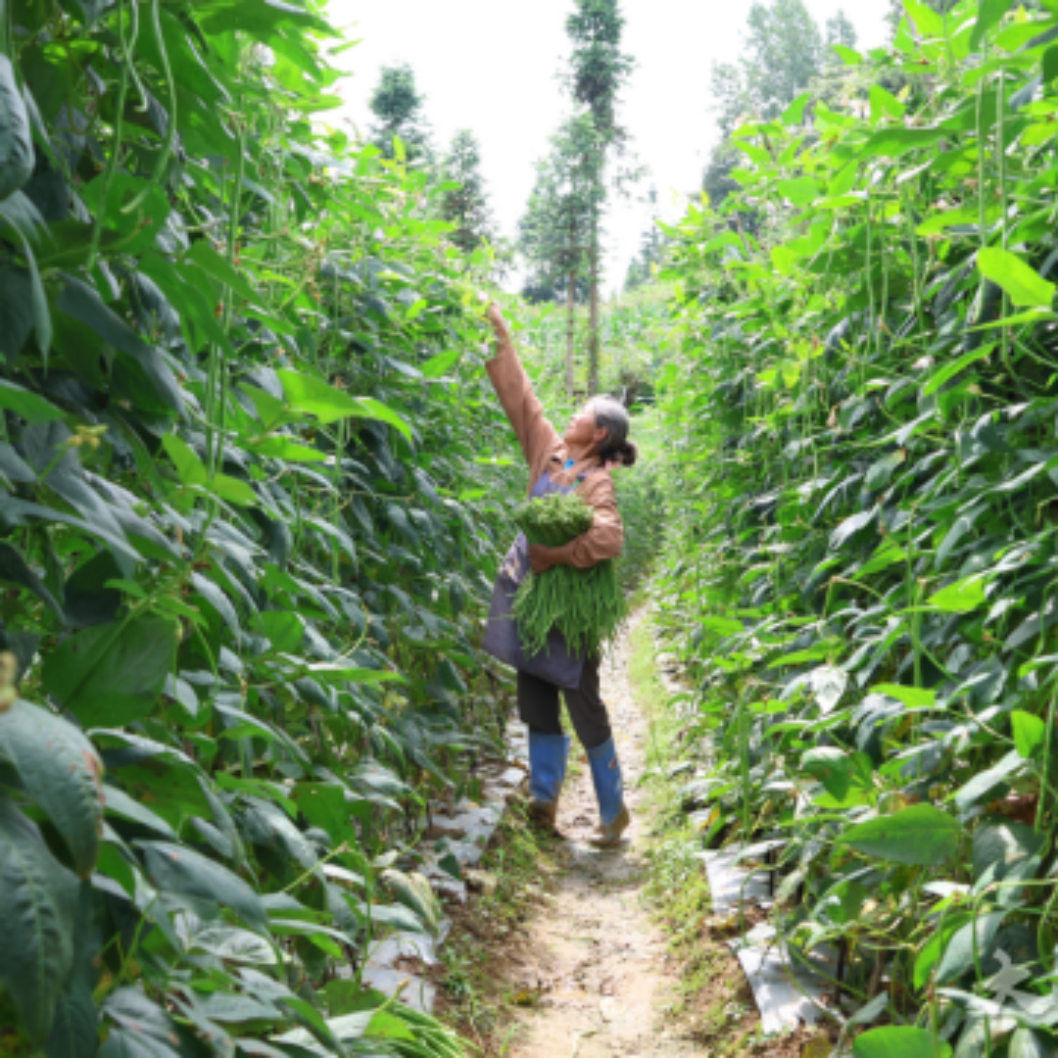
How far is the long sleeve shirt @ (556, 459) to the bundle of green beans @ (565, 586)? 50 cm
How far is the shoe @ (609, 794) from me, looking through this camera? 457 cm
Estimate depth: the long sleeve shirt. 465 cm
